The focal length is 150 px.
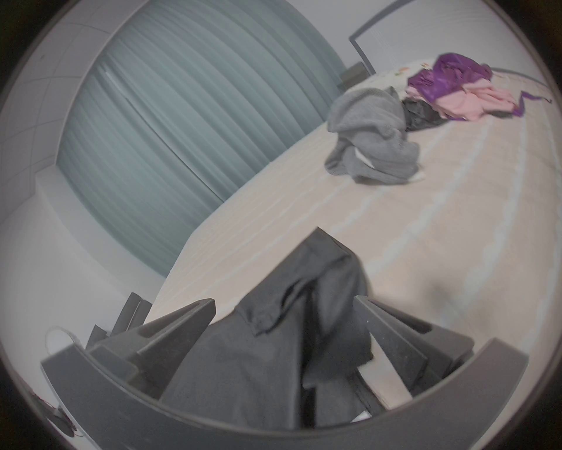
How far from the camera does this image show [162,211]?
4.589ft

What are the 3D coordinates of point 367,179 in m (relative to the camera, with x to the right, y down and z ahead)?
(0.138, -0.072, 0.215)

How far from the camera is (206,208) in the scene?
144.4 centimetres

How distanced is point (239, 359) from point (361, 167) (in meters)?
0.299

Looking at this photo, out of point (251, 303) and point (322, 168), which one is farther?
point (322, 168)

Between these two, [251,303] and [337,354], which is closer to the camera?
[337,354]

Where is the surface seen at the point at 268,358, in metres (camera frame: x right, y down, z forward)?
(-0.012, 0.129, 0.119)

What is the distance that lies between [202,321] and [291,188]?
36.2 cm

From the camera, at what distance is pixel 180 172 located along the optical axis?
1.226m

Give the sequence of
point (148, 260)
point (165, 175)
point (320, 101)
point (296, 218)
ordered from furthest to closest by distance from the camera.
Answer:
1. point (148, 260)
2. point (165, 175)
3. point (320, 101)
4. point (296, 218)

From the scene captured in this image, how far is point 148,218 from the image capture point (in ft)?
4.638

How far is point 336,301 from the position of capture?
0.117 metres

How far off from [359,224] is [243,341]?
20.1cm

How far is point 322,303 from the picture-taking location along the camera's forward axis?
12.5 centimetres

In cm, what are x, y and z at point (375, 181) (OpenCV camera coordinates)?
(14.3, -6.6, 19.9)

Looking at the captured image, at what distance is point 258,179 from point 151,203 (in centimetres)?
136.7

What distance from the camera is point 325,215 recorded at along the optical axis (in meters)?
0.228

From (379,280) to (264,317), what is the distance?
122 mm

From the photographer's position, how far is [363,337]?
0.289 ft

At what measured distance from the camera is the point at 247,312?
0.562ft

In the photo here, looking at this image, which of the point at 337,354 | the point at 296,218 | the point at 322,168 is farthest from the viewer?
the point at 322,168

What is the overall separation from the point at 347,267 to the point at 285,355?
0.317 feet

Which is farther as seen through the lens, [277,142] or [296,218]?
[277,142]
